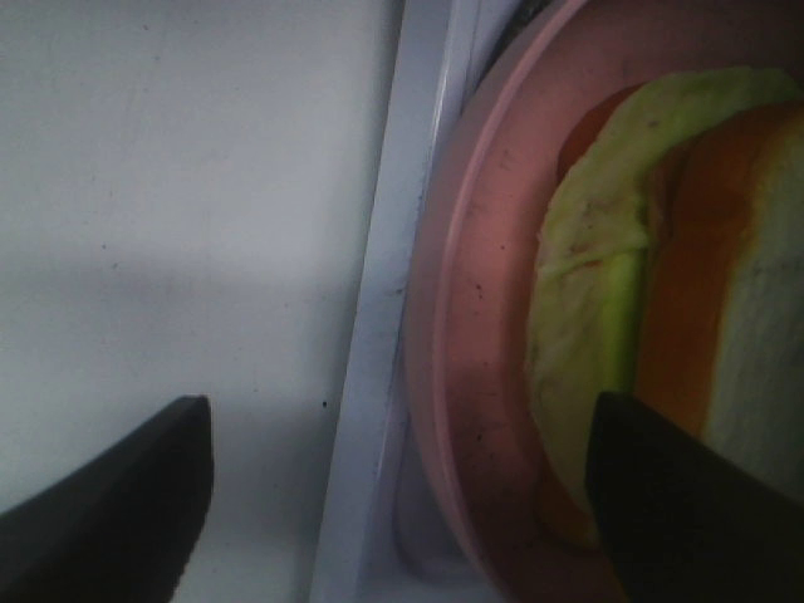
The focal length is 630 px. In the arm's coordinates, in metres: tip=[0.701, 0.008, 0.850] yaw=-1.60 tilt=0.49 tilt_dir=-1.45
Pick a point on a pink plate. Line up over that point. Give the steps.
Pink plate: pixel (582, 50)
Where the gripper would land: (253, 294)
Offset right in the picture ≈ 0.080 m
Offset up in the picture ≈ 0.074 m
Picture right, in the arm's axes = (cos(yaw), sin(yaw)) = (cos(-1.60), sin(-1.60)) = (-0.029, -1.000)
Picture up, in the arm's axes = (-sin(yaw), cos(yaw)) = (1.000, -0.029)
Move = offset right * picture right + offset up * picture up = 0.080 * (-0.029, -1.000) + 0.074 * (1.000, -0.029) = (0.072, -0.082) m
Goal = tip + move = (0.701, 0.008) + (0.072, -0.082) = (0.773, -0.074) m
Distance to move = sqrt(0.072^2 + (-0.082)^2) = 0.109 m
Lined up before the move (within 0.02 m)? 0.109 >= 0.02, so no
